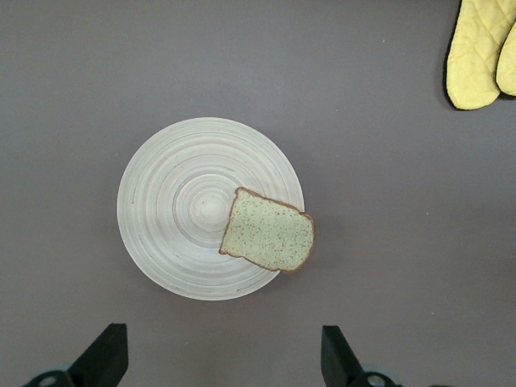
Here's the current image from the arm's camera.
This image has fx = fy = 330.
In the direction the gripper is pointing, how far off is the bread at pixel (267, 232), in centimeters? About 36.4 centimeters along the axis.
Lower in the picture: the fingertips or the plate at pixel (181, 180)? In the picture, the fingertips appear lower than the plate at pixel (181, 180).
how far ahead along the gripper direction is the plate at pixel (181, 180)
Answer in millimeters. 387 millimeters more.
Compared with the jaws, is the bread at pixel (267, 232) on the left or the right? Looks like right.
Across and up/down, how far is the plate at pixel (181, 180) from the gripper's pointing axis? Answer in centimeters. Go 9.9 centimeters to the left and 7.3 centimeters up.
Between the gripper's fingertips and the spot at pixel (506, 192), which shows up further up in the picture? The spot at pixel (506, 192) is further up in the picture.
